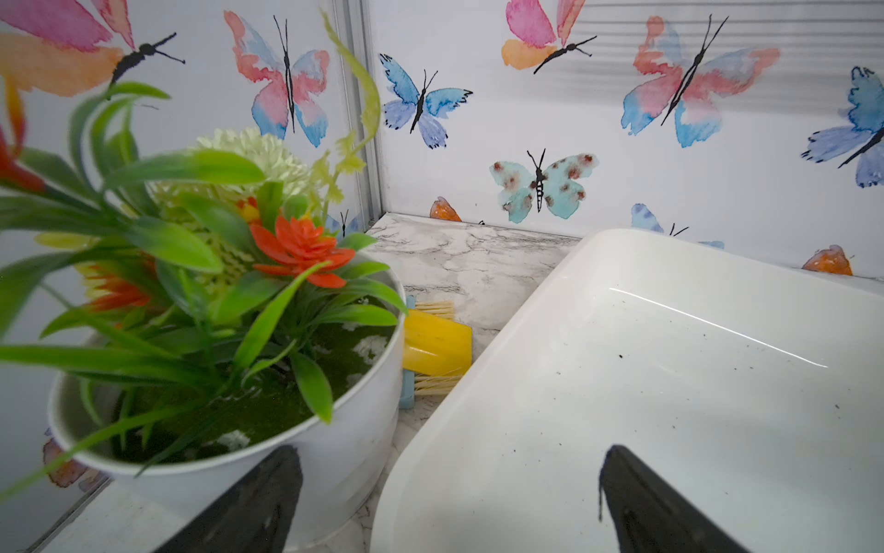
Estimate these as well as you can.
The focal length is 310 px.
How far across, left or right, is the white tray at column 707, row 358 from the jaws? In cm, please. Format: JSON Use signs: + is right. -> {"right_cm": 22.6}
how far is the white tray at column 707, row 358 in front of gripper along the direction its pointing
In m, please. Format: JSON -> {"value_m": 0.148}
